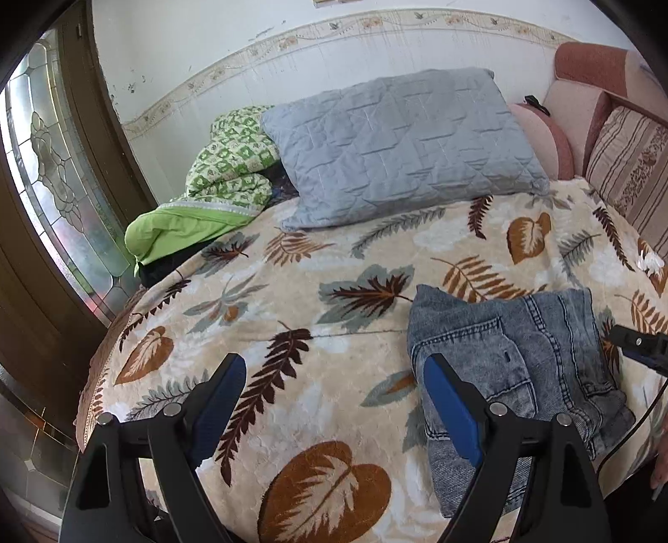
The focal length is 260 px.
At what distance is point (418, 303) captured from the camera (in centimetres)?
27.2

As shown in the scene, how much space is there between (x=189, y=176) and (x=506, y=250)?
0.756m

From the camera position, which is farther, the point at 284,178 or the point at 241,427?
the point at 284,178

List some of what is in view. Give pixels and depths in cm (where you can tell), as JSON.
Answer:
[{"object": "glass-panelled door", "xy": [47, 187]}, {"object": "pants", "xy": [514, 355], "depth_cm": 18.4}, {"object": "grey quilted pillow", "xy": [401, 145], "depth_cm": 50.0}, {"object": "green patterned quilt", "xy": [216, 182], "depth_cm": 60.6}, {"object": "leaf-print blanket", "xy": [291, 292], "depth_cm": 41.7}]

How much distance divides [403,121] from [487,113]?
0.218 m

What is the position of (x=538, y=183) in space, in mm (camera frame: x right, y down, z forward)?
(500, -226, 459)

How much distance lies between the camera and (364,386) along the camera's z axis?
0.262 metres

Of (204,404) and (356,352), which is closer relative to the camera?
(204,404)

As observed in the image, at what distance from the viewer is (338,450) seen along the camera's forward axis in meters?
0.209

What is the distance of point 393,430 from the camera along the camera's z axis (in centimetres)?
21.5

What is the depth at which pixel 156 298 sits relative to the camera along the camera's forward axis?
0.496 meters

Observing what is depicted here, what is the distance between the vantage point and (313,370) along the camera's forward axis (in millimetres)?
293

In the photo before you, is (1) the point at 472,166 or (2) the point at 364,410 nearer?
(2) the point at 364,410

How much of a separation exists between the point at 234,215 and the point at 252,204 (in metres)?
0.056

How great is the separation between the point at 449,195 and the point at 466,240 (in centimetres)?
13.6

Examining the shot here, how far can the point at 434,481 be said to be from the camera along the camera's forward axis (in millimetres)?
153

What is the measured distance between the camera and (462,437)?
0.215ft

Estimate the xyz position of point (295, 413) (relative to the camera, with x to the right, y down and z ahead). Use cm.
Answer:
(-4.2, 15.4, 25.1)
